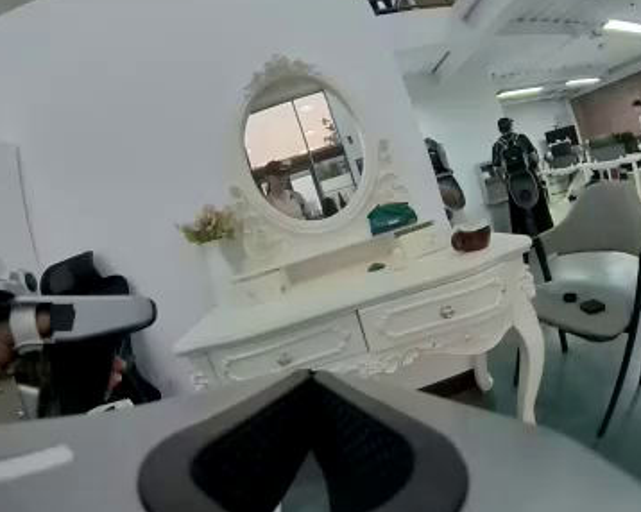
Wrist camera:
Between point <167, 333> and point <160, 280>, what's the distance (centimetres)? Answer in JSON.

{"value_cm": 23.2}

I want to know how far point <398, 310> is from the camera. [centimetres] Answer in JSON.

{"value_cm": 62.7}

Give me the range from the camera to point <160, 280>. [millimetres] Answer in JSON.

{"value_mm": 1004}

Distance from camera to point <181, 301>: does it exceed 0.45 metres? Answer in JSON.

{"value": true}

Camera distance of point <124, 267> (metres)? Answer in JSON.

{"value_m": 0.994}

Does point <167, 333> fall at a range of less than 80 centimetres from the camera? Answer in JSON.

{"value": false}

